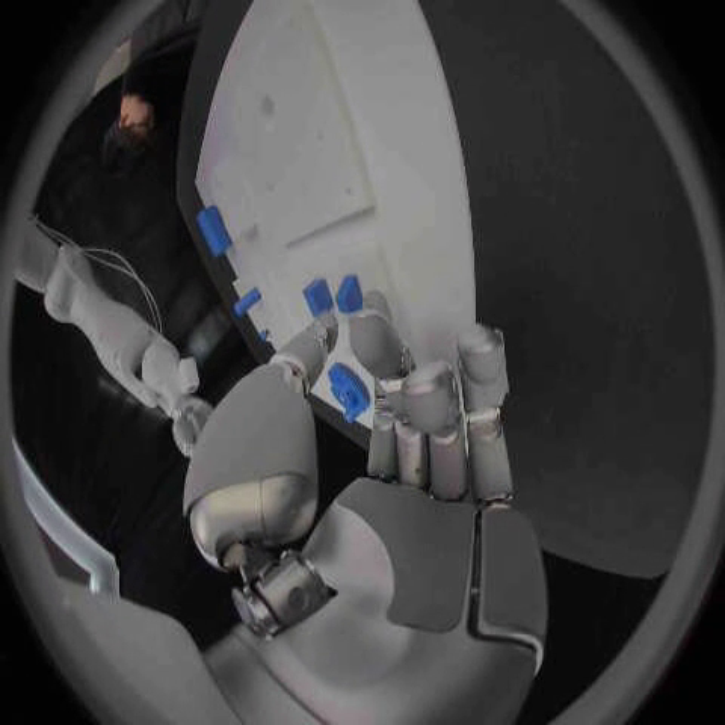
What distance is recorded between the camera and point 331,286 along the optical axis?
151 mm

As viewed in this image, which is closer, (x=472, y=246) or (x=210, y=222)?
(x=472, y=246)

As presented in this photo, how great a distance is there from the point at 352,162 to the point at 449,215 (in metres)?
0.052

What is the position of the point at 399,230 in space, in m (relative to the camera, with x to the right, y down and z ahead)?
(0.019, -0.057, 0.102)

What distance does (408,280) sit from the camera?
4.59 inches

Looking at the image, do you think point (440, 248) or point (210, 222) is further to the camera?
point (210, 222)

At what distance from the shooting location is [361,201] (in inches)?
3.75

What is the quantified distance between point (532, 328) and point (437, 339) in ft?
0.192

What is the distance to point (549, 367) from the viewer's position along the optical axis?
85 mm

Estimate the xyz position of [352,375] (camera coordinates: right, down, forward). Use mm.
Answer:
(-13, 11, 214)

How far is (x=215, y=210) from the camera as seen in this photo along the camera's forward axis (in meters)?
0.216

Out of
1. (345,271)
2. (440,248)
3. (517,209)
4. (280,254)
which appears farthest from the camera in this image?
(280,254)

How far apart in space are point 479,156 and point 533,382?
100 mm

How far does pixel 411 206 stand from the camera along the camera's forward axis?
0.090 m

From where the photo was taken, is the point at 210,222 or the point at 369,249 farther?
the point at 210,222

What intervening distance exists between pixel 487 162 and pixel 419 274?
6.0 cm

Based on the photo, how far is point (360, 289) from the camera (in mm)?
133

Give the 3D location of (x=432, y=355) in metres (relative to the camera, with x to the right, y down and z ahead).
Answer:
(0.047, -0.004, 0.137)

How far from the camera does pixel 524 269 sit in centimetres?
7.2

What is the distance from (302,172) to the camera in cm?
10.4

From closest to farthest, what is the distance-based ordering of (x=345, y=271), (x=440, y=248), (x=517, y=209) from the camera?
(x=517, y=209), (x=440, y=248), (x=345, y=271)

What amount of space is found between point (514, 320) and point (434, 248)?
0.051 meters

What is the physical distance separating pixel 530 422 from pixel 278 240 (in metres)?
0.234
